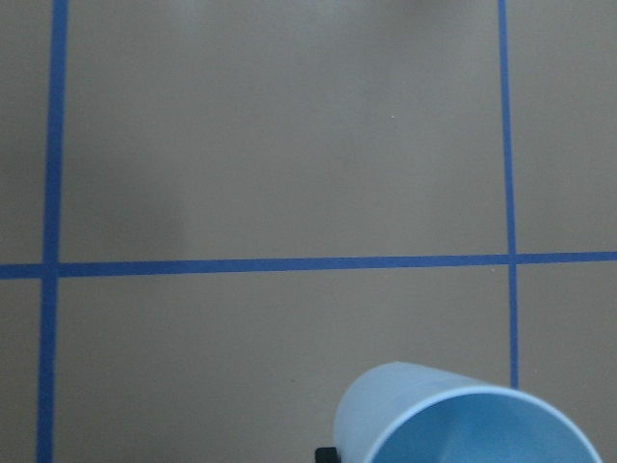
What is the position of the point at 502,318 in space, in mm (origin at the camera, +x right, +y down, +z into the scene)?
(189, 83, 436)

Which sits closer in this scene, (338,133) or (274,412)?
(274,412)

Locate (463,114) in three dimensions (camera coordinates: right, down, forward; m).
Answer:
(0.148, -0.114, 0.429)

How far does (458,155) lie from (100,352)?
347mm

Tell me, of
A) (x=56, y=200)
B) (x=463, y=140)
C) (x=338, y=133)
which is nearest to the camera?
(x=56, y=200)

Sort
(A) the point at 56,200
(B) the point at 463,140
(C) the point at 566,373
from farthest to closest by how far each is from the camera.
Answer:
(C) the point at 566,373 > (B) the point at 463,140 > (A) the point at 56,200

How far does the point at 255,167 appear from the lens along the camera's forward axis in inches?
14.11

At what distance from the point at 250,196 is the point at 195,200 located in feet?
0.140

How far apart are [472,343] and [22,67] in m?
0.431

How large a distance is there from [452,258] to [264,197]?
0.616 ft

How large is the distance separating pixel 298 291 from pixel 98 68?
8.82 inches

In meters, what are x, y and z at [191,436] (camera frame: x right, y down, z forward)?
(-0.088, 0.152, 0.334)

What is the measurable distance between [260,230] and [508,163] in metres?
0.262

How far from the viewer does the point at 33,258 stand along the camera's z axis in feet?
0.998

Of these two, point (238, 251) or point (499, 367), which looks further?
point (499, 367)

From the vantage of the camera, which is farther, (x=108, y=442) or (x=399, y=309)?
(x=399, y=309)

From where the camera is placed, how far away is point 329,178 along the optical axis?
37.9 cm

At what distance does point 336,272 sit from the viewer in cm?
37.9

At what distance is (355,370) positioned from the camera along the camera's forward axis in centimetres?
38.1

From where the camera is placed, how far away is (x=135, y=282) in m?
0.325

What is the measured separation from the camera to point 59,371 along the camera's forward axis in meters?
0.307

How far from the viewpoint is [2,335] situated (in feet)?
0.972

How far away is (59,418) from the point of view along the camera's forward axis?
0.306 metres
